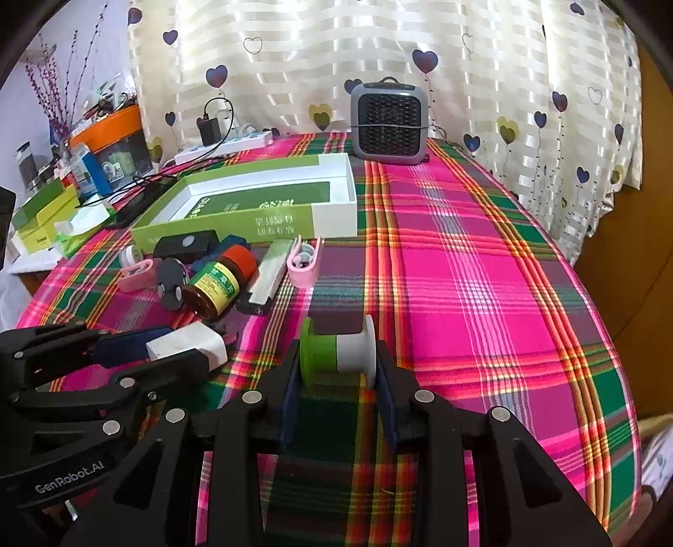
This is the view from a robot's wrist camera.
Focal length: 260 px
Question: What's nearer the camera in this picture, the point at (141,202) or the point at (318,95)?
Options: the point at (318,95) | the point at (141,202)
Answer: the point at (141,202)

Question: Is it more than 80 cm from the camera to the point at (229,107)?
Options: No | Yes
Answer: No

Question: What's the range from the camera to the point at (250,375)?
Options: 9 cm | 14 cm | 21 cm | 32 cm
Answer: 14 cm

